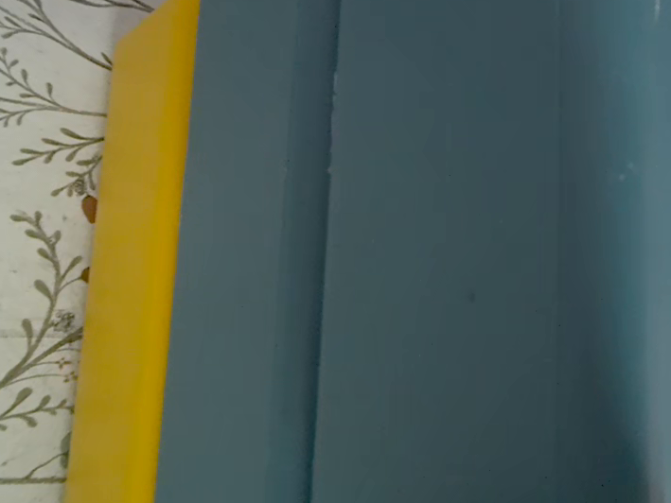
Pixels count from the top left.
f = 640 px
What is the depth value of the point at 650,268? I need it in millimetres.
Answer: It's 83 millimetres away.
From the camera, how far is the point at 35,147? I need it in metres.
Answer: I'd say 0.255 metres.
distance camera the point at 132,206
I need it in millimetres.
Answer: 219 millimetres, roughly.
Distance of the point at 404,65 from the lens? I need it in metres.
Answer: Somewhere near 0.122 metres.
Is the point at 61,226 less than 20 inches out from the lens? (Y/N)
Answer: Y
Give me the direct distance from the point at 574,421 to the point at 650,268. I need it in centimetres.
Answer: About 2.3 centimetres apart.
